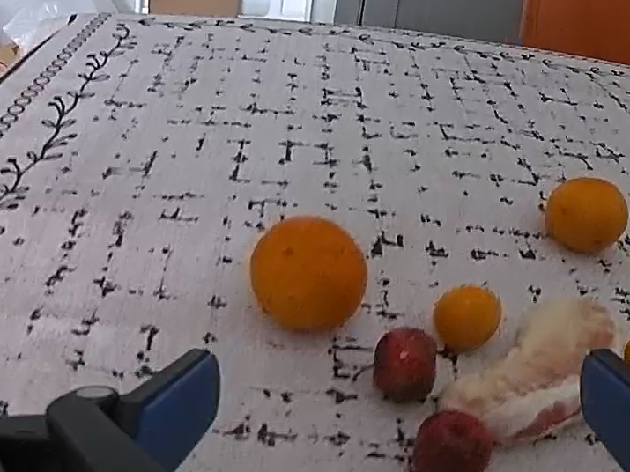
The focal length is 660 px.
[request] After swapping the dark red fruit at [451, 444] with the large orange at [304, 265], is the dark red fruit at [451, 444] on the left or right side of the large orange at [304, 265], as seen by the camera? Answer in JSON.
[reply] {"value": "left"}
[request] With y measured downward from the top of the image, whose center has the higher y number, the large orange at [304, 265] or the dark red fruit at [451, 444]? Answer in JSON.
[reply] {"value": "the dark red fruit"}
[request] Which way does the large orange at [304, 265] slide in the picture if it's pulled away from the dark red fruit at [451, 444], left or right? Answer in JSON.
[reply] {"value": "left"}
